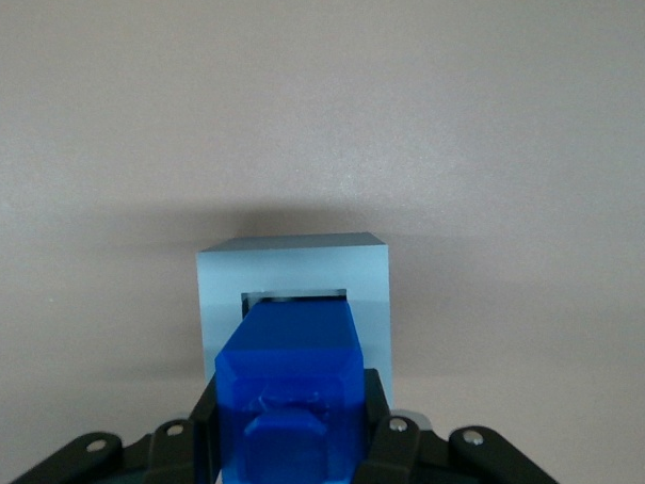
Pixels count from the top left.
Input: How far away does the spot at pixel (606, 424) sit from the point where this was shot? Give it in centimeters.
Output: 28cm
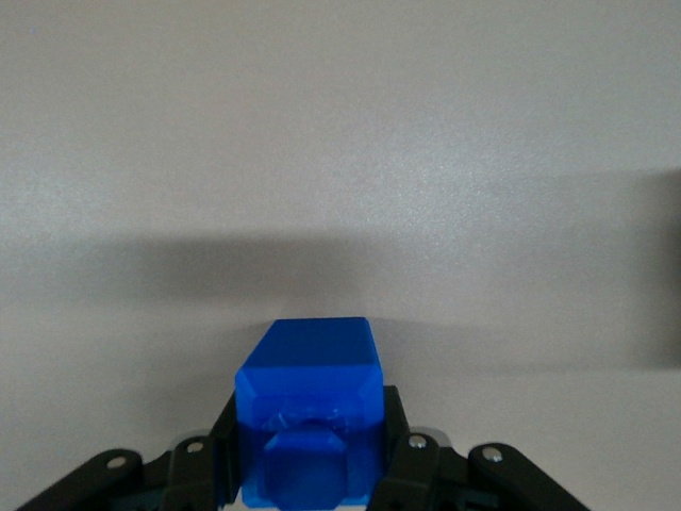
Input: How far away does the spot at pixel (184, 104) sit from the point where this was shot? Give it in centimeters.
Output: 18cm
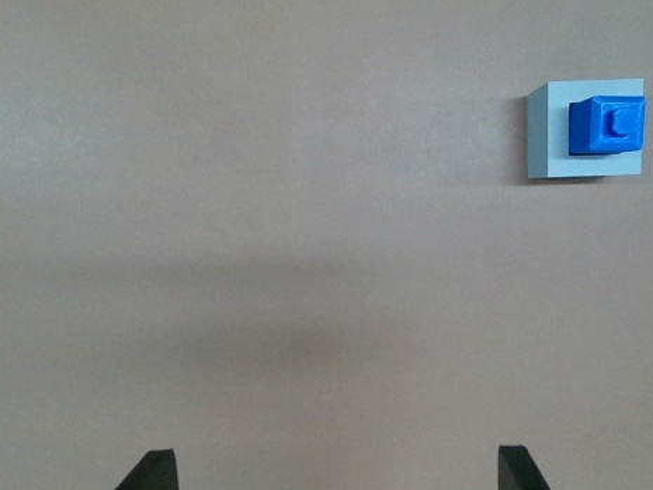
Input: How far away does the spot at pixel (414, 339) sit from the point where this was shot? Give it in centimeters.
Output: 62cm
